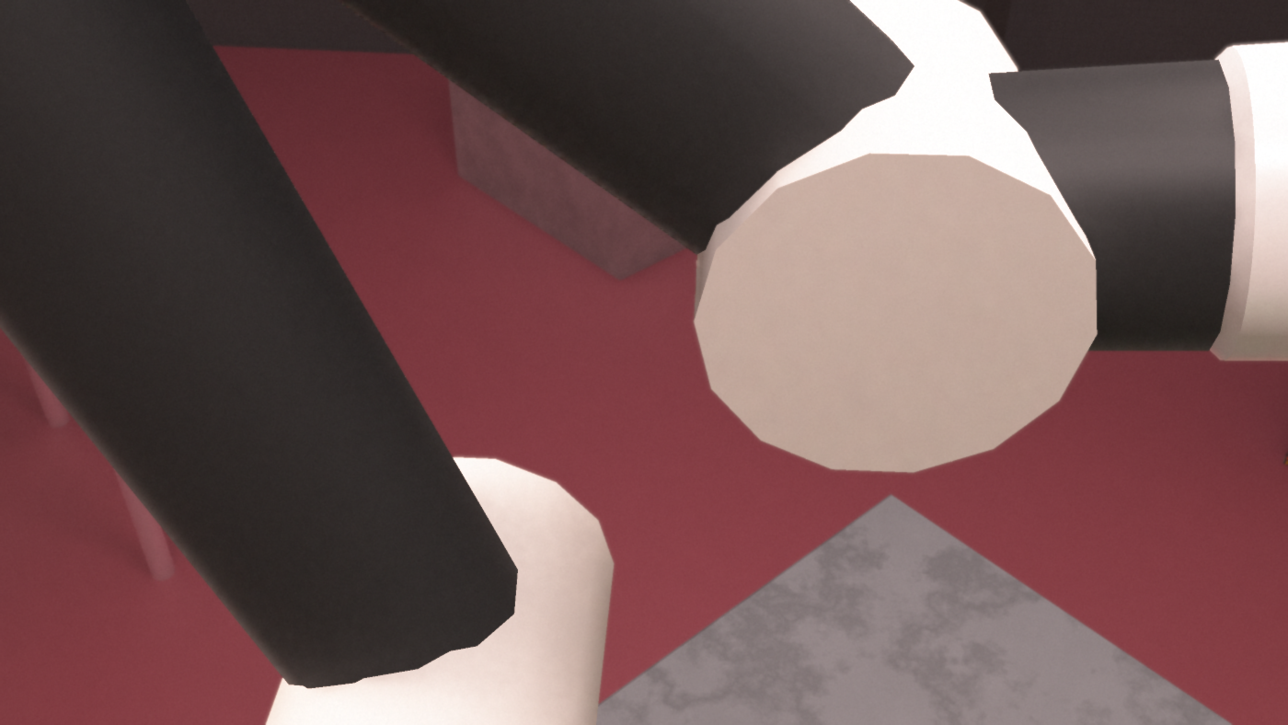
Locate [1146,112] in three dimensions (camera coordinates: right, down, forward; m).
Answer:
(0.099, -0.049, 0.241)

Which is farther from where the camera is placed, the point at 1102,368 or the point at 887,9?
the point at 1102,368

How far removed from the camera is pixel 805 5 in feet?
0.752

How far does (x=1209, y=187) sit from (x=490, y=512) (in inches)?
7.22

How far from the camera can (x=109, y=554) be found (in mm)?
1581

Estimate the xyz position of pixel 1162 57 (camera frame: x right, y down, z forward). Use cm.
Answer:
(111.5, -65.6, 263.8)

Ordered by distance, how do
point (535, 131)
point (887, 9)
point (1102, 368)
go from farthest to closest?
point (1102, 368) → point (887, 9) → point (535, 131)

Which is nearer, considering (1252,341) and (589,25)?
(589,25)

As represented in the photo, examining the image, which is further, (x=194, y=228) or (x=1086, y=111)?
(x=1086, y=111)

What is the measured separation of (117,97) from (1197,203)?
7.70 inches

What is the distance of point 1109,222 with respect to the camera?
0.783ft

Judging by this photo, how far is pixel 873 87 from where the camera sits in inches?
9.37

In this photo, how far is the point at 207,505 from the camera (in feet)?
0.796

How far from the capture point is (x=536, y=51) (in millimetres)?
213

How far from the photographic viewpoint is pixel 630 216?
201.3 centimetres

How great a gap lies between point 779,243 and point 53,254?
12.9 centimetres

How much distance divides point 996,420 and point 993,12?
2.083 m

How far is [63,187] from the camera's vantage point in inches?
7.96

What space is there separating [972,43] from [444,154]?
7.315 feet

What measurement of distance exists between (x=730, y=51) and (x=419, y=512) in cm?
11.8

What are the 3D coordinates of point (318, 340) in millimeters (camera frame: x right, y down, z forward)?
(-64, -4, 240)

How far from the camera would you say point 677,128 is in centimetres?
22.6

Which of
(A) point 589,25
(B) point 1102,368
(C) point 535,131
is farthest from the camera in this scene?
(B) point 1102,368
